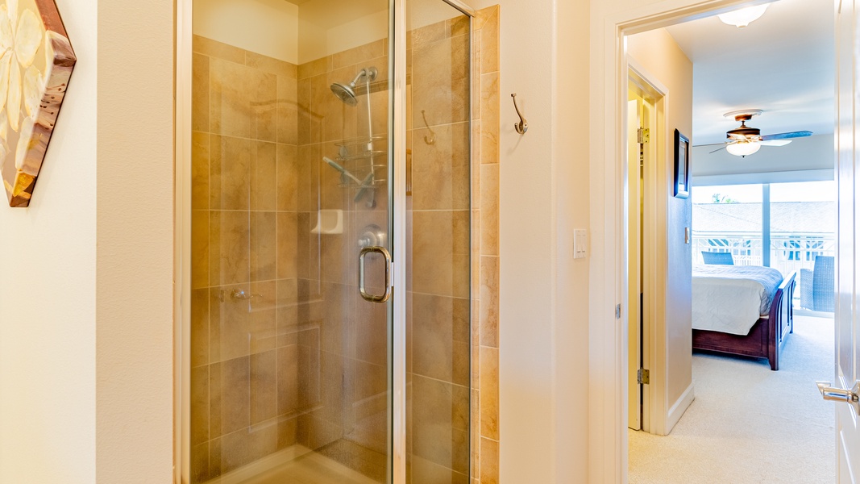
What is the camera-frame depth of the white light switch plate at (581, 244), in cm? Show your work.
Opposite edges: (580, 229), (580, 258)
True span across the line of sight ~ 12.0 cm
Span in pixels = 258 - 229 = 29 px
Focal length ~ 480 px
Distance from the camera = focal length * true span / span in pixels = 480 * 12.0 / 29 = 198.6 cm
